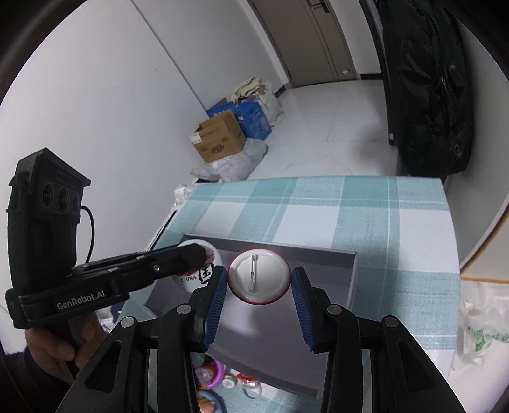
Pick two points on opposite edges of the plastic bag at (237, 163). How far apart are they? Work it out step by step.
Physical size: about 42.9 cm
Edges: (207, 180), (268, 147)
Size in the image = sqrt((268 - 207)^2 + (180 - 147)^2) = 69 px
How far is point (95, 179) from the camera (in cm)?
68.4
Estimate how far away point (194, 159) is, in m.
1.176
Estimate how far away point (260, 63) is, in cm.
160.4
